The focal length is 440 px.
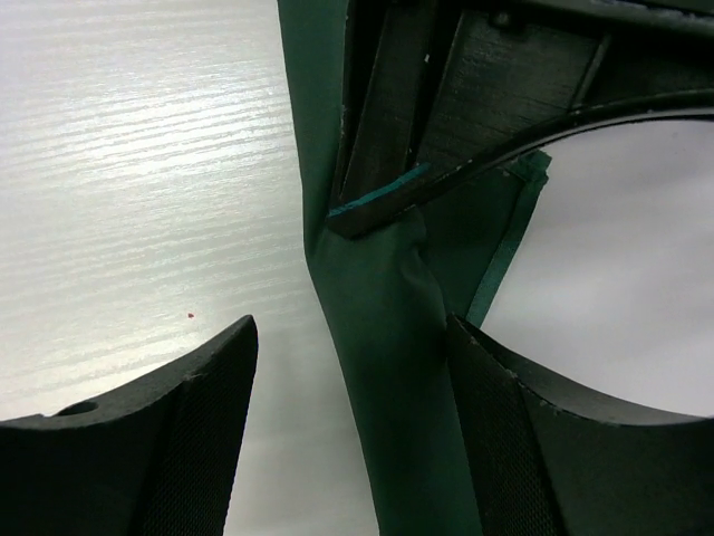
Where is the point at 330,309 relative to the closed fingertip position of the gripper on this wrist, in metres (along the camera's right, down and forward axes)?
(-0.007, -0.006, 0.007)

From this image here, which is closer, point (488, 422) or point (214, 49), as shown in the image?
point (488, 422)

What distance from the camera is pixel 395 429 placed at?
0.495 ft

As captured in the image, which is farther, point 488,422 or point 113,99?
point 113,99

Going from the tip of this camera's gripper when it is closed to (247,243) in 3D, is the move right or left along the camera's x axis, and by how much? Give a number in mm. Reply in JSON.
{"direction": "left", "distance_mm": 40}

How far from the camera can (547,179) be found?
0.612 feet

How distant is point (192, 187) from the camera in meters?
0.167

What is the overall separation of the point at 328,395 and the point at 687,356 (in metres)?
0.166

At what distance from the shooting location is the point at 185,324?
16.7cm

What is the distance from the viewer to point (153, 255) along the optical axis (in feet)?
0.540

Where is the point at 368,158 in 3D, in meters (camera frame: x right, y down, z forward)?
(0.004, -0.034, 0.134)

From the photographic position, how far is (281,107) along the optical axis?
0.171 meters

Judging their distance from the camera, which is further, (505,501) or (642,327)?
(642,327)

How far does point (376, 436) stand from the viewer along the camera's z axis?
0.494 ft

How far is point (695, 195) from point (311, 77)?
18.1 centimetres

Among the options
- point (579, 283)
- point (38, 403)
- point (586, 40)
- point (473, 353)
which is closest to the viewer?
point (586, 40)

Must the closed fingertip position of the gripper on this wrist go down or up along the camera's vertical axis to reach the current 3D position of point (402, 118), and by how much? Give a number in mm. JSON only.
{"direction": "up", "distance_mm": 63}

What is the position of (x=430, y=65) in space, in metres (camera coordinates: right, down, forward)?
(0.020, -0.053, 0.114)

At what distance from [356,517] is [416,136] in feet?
0.493

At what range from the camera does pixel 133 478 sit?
67mm

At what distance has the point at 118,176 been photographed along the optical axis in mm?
163

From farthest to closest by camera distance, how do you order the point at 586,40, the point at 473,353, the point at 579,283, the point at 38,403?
the point at 579,283 > the point at 38,403 > the point at 473,353 > the point at 586,40

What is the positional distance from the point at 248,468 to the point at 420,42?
160mm

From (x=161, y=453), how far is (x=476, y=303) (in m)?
0.137

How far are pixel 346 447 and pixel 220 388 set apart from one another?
8.6 centimetres

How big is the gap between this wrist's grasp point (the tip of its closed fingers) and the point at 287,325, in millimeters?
34

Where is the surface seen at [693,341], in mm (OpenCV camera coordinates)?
(157, 33, 200)
